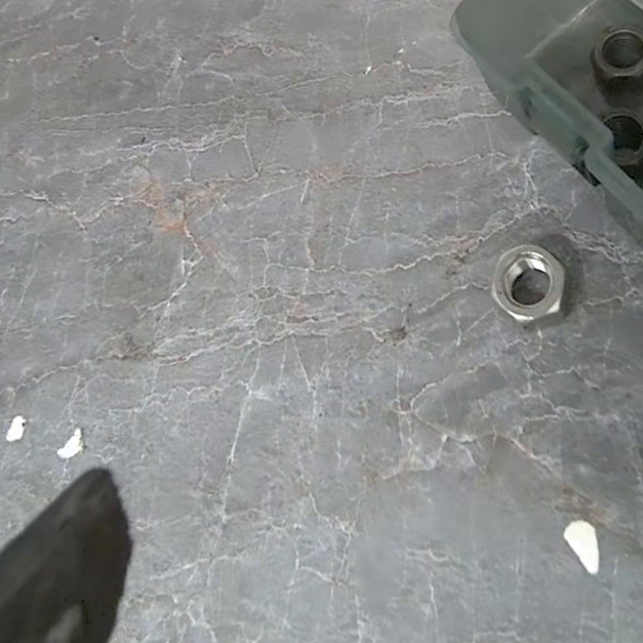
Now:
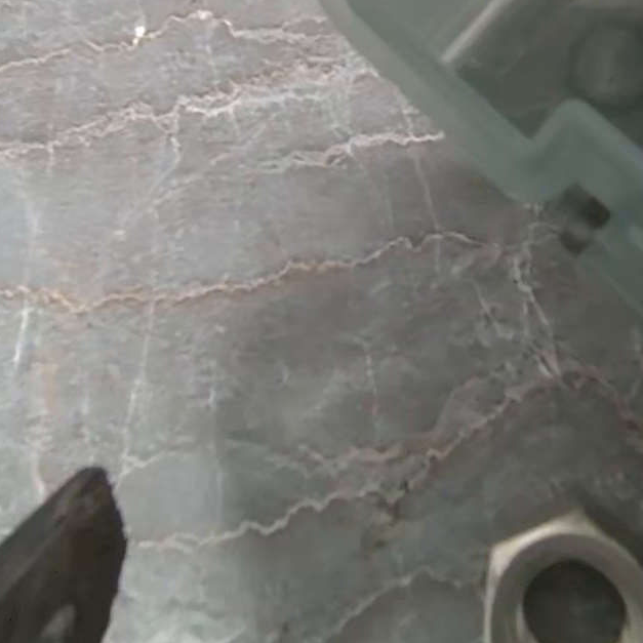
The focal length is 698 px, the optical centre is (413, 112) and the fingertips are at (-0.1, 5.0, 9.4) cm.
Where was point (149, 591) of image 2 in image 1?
[352, 291]
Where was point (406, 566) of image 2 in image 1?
[464, 281]
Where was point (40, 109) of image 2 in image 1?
[320, 99]
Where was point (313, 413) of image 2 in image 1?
[430, 222]
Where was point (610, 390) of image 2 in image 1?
[559, 215]
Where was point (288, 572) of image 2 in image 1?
[413, 283]
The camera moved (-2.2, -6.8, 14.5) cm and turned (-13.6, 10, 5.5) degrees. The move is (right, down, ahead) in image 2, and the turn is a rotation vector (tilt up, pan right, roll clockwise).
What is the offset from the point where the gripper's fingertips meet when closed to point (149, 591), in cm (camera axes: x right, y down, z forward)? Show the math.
Match in image 1: (352, 291)
Lens distortion: small
Corrected for the turn = (352, 291) rotated by (13.6, -10, -5.5) degrees = (240, 135)
Parallax in y = 135 − 591 = -456 px
Pixels from centre = 135 − 112 = 23 px
Depth = (focal length × move down − pixels from centre × move ahead) / parallax = (698 × (-6.8) − 23 × 14.5) / (-456) = (-4746.4 − 333.5) / (-456) = -5079.9 / (-456) = 11.1 cm
Right of the camera ≈ -4.2 cm
Down from the camera ≈ 7.2 cm
Offset = (right, down, depth) − fingertips = (-4.2, 7.2, 11.1) − (-0.1, 5.0, 9.4) = (-4.1, 2.2, 1.7) cm
If I closed now, would that point be between the fingertips? no
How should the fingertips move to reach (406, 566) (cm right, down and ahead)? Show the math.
Match in image 1: (464, 281)
Lens distortion: small
Corrected for the turn = (464, 281) rotated by (13.6, -10, -5.5) degrees = (349, 112)
Parallax in y = 112 − 566 = -454 px
Pixels from centre = 112 − 112 = 0 px
Depth = (focal length × move down − pixels from centre × move ahead) / parallax = (698 × (-6.8) − 0 × 14.5) / (-454) = (-4746.4 − 0) / (-454) = -4746.4 / (-454) = 10.5 cm
Right of the camera ≈ -0.1 cm
Down from the camera ≈ 6.4 cm
Offset = (right, down, depth) − fingertips = (-0.1, 6.4, 10.5) − (-0.1, 5.0, 9.4) = (0.0, 1.4, 1.1) cm
If I closed now, would that point be between the fingertips? maybe
